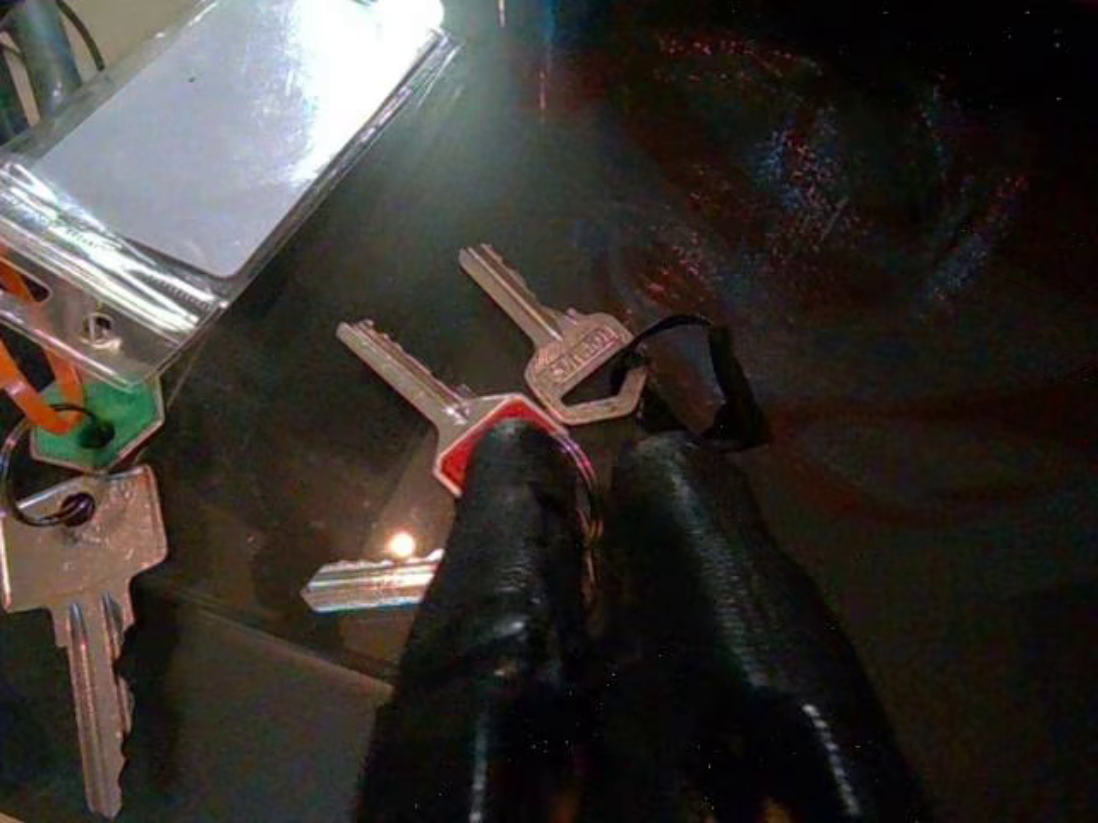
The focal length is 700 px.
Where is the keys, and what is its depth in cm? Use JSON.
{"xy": [572, 355], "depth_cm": 12.3}
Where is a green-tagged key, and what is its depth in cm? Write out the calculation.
Position in the image: (83, 568)
Edge pixels: (84, 475), (84, 787)
Size in pixels = 787 - 475 = 312 px
Actual size ~ 4.8 cm
Distance from the camera = focal length * actual size / size in pixels = 700 * 4.8 / 312 = 10.8 cm
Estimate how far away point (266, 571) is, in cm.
11.8
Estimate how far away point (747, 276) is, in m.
0.135
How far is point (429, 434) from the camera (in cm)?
12.5
